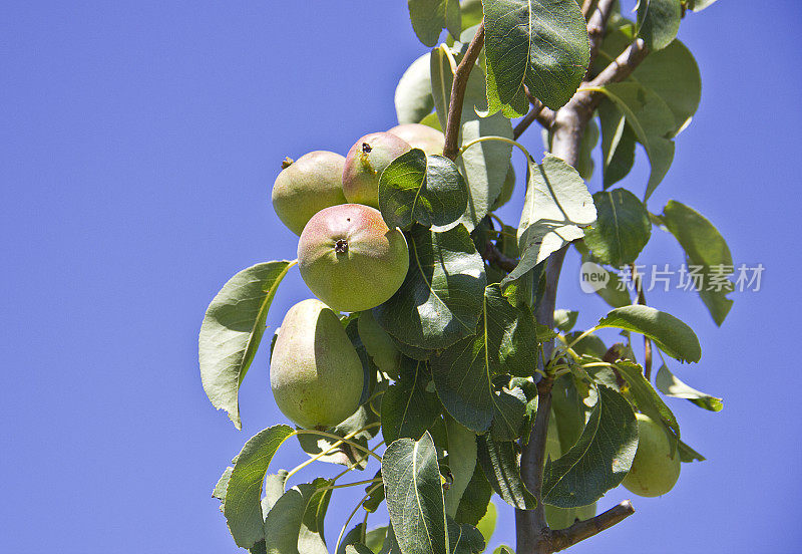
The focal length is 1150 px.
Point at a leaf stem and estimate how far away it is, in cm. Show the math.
Pixel: (333, 446)
Endpoints: (287, 474), (380, 424)
Span in pixels = sqrt((380 - 287)^2 + (474 - 424)^2) = 106 px
Real span ≈ 6.9 cm
Depth = focal length * real span / span in pixels = 1150 * 6.9 / 106 = 74.9 cm
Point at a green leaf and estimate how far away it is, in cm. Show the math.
Pixel: (473, 126)
Endpoints: (443, 46), (489, 209)
Span in pixels = sqrt((489 - 443)^2 + (209 - 46)^2) = 169 px
Real span ≈ 11.2 cm
Depth = focal length * real span / span in pixels = 1150 * 11.2 / 169 = 76.2 cm
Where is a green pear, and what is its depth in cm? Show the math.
Pixel: (315, 367)
Endpoints: (305, 300), (323, 428)
Span in pixels = sqrt((323 - 305)^2 + (428 - 300)^2) = 129 px
Real span ≈ 8.0 cm
Depth = focal length * real span / span in pixels = 1150 * 8.0 / 129 = 71.3 cm
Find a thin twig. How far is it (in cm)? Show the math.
Pixel: (461, 93)
Endpoints: (446, 157), (482, 19)
Span in pixels = sqrt((482 - 446)^2 + (157 - 19)^2) = 143 px
Real span ≈ 8.8 cm
Depth = focal length * real span / span in pixels = 1150 * 8.8 / 143 = 70.8 cm
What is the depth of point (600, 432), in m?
0.769
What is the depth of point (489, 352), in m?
0.727
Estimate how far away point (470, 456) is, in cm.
73.1
